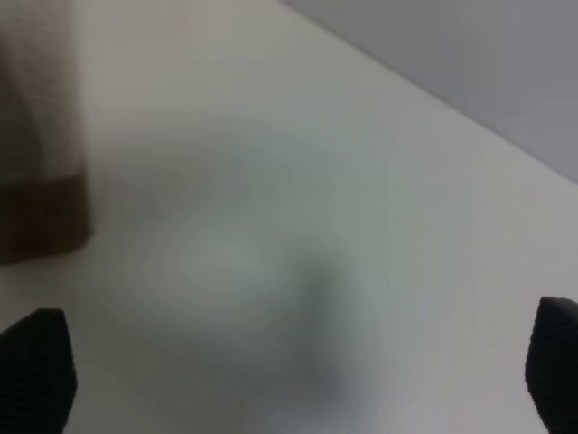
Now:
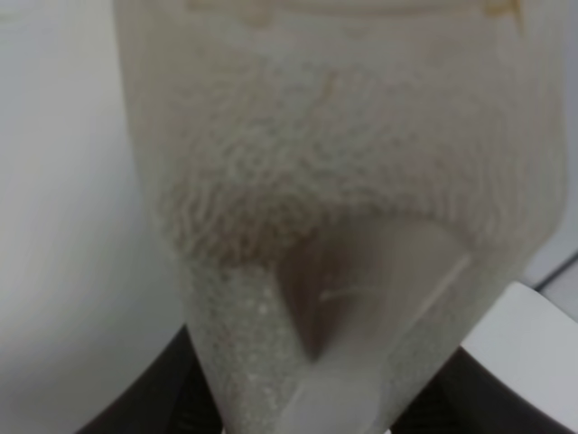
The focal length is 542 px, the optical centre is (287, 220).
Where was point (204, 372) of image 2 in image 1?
on the gripper
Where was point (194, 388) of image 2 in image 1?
on the gripper
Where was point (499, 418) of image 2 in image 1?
on the gripper
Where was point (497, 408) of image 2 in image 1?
on the gripper
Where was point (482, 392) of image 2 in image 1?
on the gripper
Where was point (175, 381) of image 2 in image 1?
on the gripper
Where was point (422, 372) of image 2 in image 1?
on the gripper
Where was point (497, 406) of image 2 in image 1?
on the gripper
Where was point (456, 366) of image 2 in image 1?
on the gripper
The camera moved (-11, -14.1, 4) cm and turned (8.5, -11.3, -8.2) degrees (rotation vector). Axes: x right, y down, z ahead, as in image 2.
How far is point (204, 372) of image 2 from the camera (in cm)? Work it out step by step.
In image 1: it moves with the camera, so can't triangulate
Depth by eye ≈ 9.2 cm
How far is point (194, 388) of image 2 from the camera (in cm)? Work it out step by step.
In image 1: it moves with the camera, so can't triangulate
Depth by eye ≈ 8.7 cm
